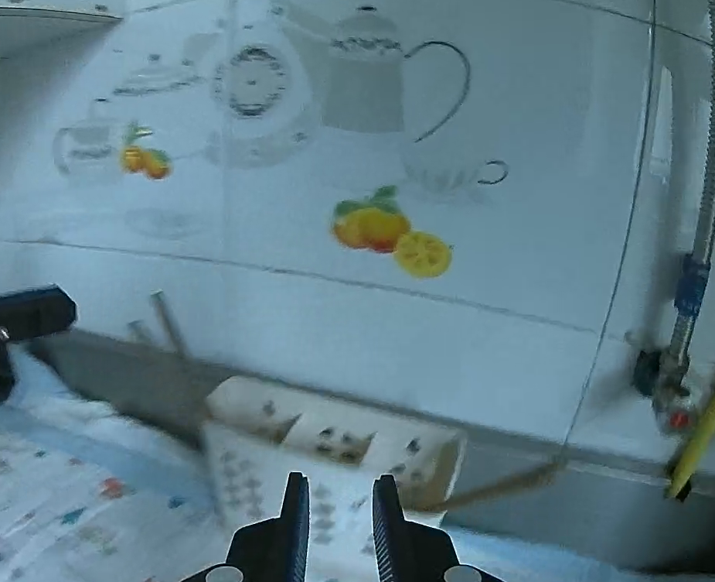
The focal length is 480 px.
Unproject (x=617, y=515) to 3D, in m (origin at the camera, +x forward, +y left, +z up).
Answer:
(0.357, -0.245, -0.196)

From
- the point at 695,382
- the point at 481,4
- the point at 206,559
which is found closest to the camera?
the point at 481,4

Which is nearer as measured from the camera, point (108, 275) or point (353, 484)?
point (353, 484)

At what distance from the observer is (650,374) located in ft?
1.074

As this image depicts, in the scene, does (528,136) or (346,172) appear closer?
(528,136)

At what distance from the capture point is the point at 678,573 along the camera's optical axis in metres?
0.342

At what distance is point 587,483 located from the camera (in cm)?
35.9

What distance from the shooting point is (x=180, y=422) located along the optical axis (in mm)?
479

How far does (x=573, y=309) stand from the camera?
0.348 m

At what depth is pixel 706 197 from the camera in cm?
25.7

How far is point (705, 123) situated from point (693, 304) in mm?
138

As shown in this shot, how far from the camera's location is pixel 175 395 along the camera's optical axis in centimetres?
47.1

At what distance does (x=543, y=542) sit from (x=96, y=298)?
1.804 ft

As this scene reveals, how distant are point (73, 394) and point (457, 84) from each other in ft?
1.775

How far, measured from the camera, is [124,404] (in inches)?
19.74

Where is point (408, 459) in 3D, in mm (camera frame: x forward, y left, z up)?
(355, -41, -131)

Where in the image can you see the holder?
(327, 454)

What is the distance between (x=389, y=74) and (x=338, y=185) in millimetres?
98
